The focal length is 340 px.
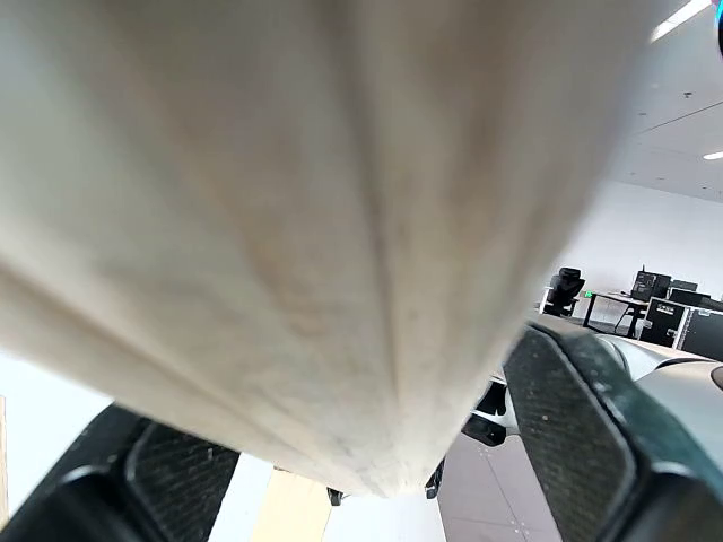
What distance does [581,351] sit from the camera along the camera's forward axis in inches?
2.44

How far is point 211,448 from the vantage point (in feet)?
0.22

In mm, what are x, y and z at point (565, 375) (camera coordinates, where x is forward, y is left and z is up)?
(64, -36, -15)

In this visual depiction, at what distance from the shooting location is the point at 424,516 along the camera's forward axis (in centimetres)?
46.2

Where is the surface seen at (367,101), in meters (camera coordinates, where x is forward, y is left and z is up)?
(0.088, 0.001, 0.049)

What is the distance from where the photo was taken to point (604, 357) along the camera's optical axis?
2.37 inches

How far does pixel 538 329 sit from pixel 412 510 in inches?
19.46

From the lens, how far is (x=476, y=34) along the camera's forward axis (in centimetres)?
8.9

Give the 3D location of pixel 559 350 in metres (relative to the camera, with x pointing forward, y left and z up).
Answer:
(0.065, -0.035, -0.011)

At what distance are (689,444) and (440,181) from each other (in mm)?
63

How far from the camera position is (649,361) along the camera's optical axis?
0.730 ft

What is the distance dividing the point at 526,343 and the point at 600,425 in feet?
0.07

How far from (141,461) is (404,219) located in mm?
62

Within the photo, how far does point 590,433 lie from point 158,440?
7.2cm

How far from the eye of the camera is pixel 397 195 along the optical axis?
0.239 feet

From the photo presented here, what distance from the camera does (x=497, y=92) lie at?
89 millimetres

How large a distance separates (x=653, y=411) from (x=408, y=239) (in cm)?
4.9

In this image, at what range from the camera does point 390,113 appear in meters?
0.08
